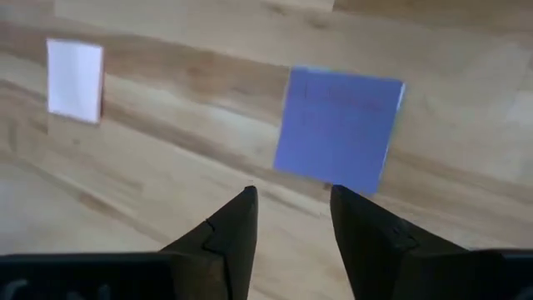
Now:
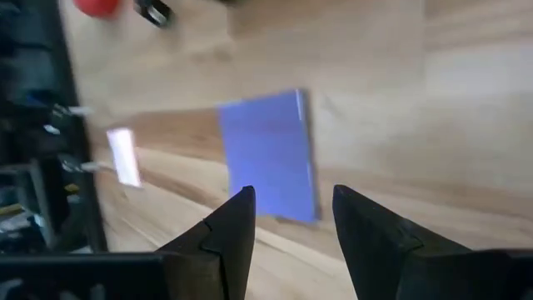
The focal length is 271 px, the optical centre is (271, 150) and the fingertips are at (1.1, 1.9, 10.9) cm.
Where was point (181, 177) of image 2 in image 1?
[184, 125]
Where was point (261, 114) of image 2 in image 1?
[348, 91]
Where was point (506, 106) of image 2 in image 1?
out of view
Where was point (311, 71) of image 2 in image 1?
[415, 72]
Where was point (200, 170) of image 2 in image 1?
[227, 124]
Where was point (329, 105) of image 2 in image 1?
[425, 103]
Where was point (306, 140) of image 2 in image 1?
[392, 126]
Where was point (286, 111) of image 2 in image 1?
[384, 96]
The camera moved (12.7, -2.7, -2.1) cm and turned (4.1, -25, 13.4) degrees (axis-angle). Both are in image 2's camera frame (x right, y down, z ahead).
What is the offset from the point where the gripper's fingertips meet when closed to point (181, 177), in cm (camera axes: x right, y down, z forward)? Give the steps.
Same point in image 1: (184, 125)
Lens distortion: small
Without the rotation = (184, 125) rotated by (-4.1, 25, -13.4) degrees = (303, 152)
Parallax in x = 303 − 181 = 122 px
Pixels from centre = 303 − 271 = 32 px
Depth = (focal length × move right − pixels from centre × move ahead) ÷ parallax = (271 × 12.7 − 32 × (-2.1)) ÷ 122 = (3441.7 − (-67.2)) ÷ 122 = 3508.9 ÷ 122 = 28.8 cm
Right of the camera = (x − centre x) × depth ÷ focal length = (181 − 271) × 28.8 ÷ 271 = -9.6 cm
Down from the camera = (y − centre y) × depth ÷ focal length = (177 − 150) × 28.8 ÷ 271 = 2.9 cm
Offset = (right, down, depth) − fingertips = (-9.6, 2.9, 28.8) − (1.1, 1.9, 10.9) = (-10.7, 1.0, 17.9) cm
If I closed now, would that point be between the fingertips? no
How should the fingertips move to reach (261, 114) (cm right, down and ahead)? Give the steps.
Same point in image 1: (348, 91)
Lens distortion: small
Without the rotation = (348, 91) rotated by (-4.1, 25, -13.4) degrees = (481, 63)
Parallax in x = 481 − 261 = 220 px
Pixels from centre = 481 − 271 = 210 px
Depth = (focal length × move right − pixels from centre × move ahead) ÷ parallax = (271 × 12.7 − 210 × (-2.1)) ÷ 220 = (3441.7 − (-441)) ÷ 220 = 3882.7 ÷ 220 = 17.6 cm
Right of the camera = (x − centre x) × depth ÷ focal length = (261 − 271) × 17.6 ÷ 271 = -0.6 cm
Down from the camera = (y − centre y) × depth ÷ focal length = (114 − 150) × 17.6 ÷ 271 = -2.3 cm
Offset = (right, down, depth) − fingertips = (-0.6, -2.3, 17.6) − (1.1, 1.9, 10.9) = (-1.7, -4.2, 6.7) cm
If I closed now, would that point be between the fingertips? no
